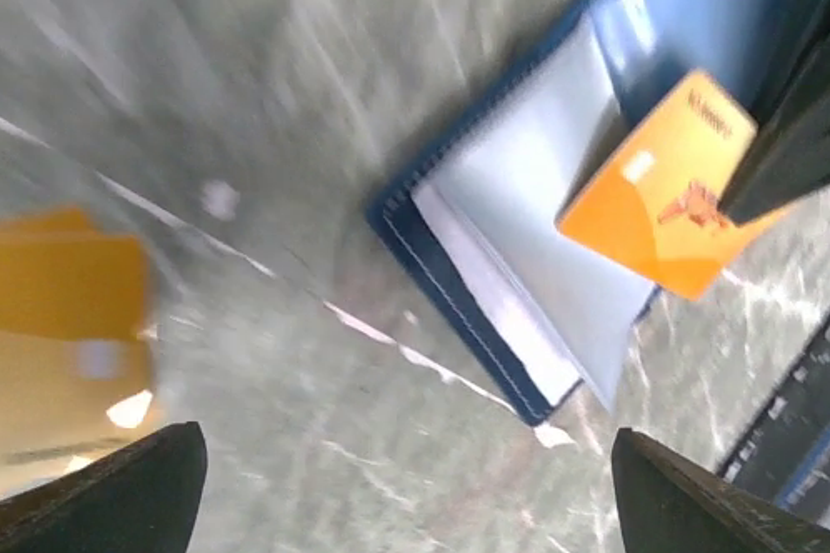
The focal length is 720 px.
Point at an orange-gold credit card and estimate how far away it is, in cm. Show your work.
Pixel: (645, 217)
Edge pixels: (621, 263), (754, 123)
Apparent span = √((754 − 621)² + (263 − 123)²) = 193 px
Actual span ≈ 5.3 cm
Distance from the camera = focal length × actual span / apparent span = 720 × 5.3 / 193 = 19.8 cm
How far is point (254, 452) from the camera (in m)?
0.187
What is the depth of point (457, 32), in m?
0.167
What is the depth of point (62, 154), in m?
0.135
